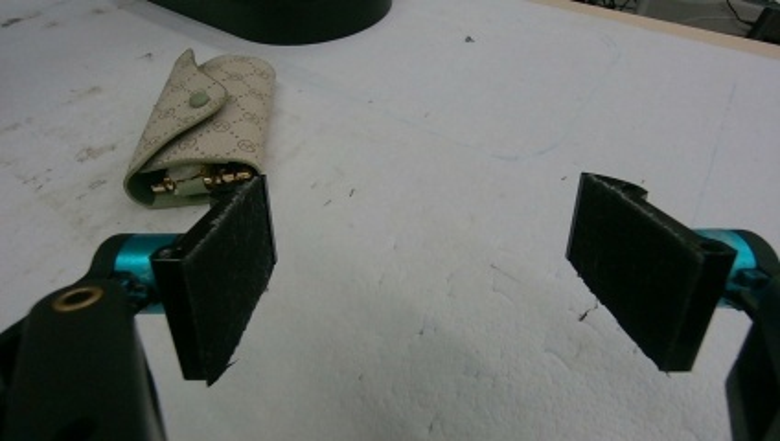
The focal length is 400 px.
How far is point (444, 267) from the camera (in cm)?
16.8
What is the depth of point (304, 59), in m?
0.29
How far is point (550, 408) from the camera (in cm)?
13.0
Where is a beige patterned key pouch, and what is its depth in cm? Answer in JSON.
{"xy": [199, 151], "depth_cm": 18.5}
